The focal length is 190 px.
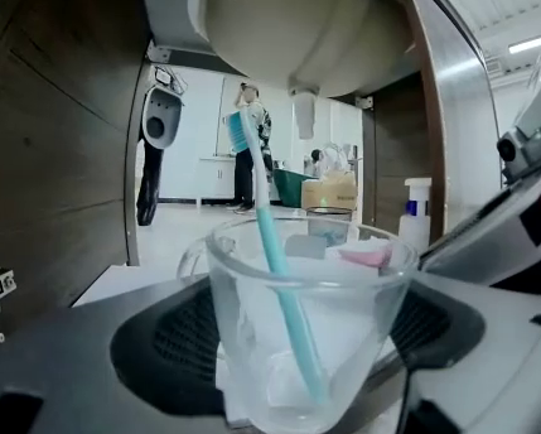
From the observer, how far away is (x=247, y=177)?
2.896 m

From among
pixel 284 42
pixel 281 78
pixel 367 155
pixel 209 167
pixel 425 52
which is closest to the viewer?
pixel 425 52

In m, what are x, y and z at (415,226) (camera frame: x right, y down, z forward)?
(0.174, 0.018, 0.194)

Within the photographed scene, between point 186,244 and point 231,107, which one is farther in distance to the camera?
point 231,107

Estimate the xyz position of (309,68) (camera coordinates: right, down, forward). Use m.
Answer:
(0.065, -0.269, 0.277)

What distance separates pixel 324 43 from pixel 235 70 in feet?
1.085

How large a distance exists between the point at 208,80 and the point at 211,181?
6.956 ft

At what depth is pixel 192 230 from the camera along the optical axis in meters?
1.565

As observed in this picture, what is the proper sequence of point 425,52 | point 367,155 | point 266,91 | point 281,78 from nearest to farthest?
1. point 425,52
2. point 281,78
3. point 367,155
4. point 266,91

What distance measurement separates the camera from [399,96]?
0.462 m

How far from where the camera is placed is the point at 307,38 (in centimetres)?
22.3

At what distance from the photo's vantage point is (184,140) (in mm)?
3203

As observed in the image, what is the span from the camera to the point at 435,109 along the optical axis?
0.386 feet

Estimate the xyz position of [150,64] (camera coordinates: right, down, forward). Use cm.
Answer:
(-33.6, -37.9, 37.1)

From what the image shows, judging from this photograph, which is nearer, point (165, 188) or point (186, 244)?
point (186, 244)

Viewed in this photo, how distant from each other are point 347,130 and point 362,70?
4.650 metres

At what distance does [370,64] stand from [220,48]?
0.311 m

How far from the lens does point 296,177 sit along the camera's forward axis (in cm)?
315.1

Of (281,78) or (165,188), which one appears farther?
(165,188)

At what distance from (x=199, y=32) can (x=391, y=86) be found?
62.2 centimetres

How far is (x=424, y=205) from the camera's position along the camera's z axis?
19.1 cm

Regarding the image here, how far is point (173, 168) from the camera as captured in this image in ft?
10.529

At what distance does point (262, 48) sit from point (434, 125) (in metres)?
0.309
